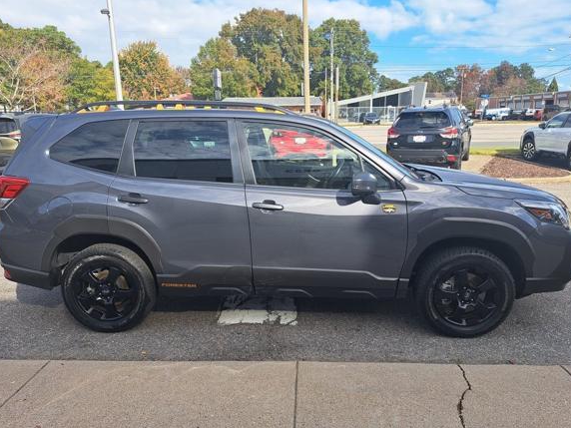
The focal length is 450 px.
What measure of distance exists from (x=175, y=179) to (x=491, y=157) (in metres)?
14.1

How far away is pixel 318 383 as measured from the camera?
2.93 m

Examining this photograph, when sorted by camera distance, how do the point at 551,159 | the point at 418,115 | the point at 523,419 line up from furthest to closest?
the point at 551,159, the point at 418,115, the point at 523,419

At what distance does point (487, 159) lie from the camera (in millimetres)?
14657

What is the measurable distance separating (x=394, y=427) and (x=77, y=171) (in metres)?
2.91

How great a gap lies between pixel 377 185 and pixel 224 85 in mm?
70968

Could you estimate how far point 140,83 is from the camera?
2194 inches

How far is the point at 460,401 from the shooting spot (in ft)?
9.02

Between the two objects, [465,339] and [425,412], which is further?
[465,339]

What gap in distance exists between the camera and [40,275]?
3603 millimetres

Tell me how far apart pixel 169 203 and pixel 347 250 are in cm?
140

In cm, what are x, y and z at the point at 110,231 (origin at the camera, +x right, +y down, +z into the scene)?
(-136, 14, 349)

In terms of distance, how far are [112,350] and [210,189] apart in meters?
1.44

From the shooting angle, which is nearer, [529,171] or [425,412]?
[425,412]

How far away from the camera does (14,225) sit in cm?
358

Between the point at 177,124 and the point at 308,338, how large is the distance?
200 cm

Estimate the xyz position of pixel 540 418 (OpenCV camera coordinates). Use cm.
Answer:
(147, 118, 260)

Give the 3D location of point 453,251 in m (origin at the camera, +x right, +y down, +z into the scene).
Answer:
(1.27, 0.29, 3.44)

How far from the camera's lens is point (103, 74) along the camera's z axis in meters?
54.2

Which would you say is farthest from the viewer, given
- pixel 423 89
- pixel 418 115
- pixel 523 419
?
pixel 423 89

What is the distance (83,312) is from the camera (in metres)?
3.61

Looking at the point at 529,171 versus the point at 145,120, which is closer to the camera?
the point at 145,120

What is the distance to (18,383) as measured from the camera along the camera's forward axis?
2.96 meters
